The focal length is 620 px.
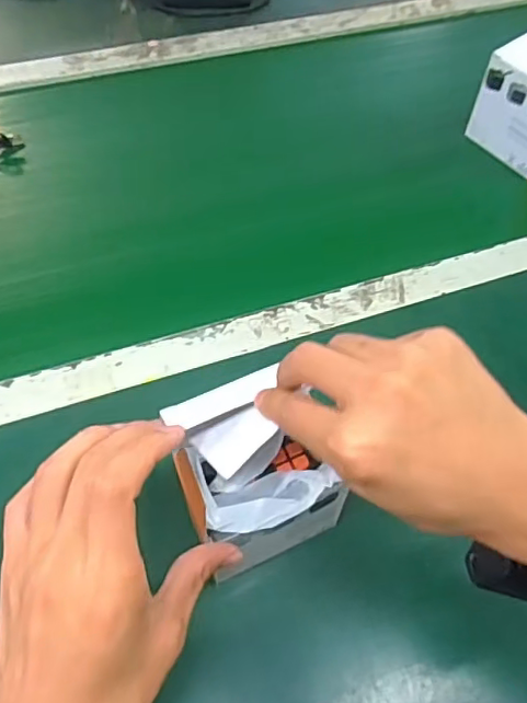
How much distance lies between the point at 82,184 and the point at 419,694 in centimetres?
70.3

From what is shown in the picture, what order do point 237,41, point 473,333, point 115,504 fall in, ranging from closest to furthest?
point 115,504
point 473,333
point 237,41

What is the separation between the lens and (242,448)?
0.33 metres

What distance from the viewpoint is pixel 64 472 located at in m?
0.31

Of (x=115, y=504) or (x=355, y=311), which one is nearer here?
(x=115, y=504)

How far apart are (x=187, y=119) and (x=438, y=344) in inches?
28.56

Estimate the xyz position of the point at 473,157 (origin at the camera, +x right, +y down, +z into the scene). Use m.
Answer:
(0.278, -0.257, 0.793)

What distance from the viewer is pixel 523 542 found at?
0.906ft

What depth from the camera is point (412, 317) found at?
575mm

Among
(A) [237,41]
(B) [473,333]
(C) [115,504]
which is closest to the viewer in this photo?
(C) [115,504]

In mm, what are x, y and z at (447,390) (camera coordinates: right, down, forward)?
(79, 17, 267)

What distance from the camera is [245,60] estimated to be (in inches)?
34.60

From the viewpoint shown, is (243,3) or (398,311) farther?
(243,3)

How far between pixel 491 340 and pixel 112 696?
41.7 cm

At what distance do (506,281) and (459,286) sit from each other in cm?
4.8

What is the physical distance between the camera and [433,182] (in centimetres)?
81.3

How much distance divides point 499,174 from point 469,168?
4.2 cm

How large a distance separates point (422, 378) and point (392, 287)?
35.1 cm

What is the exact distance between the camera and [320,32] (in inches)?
31.90

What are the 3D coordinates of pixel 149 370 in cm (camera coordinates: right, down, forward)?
(-9.8, 1.6, 55.2)

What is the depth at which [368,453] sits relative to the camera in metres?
0.25

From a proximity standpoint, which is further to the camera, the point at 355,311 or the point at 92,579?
the point at 355,311

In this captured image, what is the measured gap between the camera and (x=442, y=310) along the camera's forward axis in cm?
57.5
